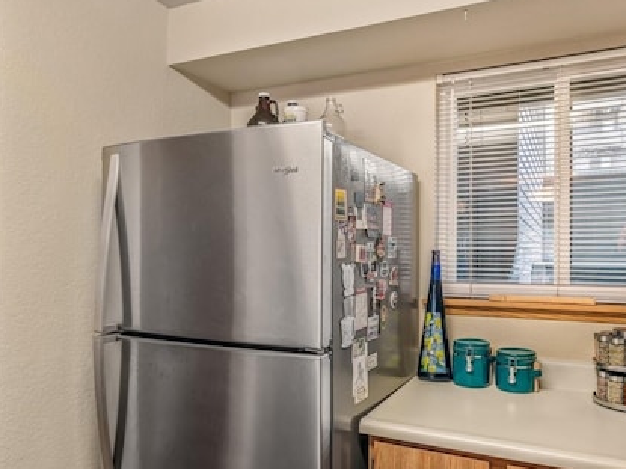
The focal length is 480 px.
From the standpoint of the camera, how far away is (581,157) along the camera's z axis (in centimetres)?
171

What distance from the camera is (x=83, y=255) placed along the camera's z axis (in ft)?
5.18

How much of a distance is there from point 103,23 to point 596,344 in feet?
6.46

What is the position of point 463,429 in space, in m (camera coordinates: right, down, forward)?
(0.40, 0.52, 1.22)

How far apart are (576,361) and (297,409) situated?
107 centimetres

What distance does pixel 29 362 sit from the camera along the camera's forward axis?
1406 mm

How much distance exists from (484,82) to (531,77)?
169mm

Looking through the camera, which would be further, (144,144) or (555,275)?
(555,275)

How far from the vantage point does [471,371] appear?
5.40ft

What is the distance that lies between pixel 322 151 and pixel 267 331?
48cm

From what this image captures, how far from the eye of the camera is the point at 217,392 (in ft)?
4.19

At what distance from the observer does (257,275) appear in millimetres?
1252

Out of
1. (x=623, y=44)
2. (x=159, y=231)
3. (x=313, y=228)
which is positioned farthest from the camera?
(x=623, y=44)

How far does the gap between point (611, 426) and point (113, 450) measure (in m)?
1.44

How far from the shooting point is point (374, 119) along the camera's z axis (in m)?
2.03

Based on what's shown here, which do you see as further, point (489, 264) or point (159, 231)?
point (489, 264)

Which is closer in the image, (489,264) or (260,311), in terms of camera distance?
(260,311)

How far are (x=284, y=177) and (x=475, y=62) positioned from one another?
1088mm

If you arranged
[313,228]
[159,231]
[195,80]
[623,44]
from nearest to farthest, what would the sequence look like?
[313,228], [159,231], [623,44], [195,80]

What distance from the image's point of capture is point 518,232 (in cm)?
180

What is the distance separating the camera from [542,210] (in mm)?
1763

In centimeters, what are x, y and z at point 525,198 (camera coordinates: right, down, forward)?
(81, -14, 179)

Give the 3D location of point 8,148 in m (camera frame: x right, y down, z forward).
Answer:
(-0.86, -0.24, 1.40)
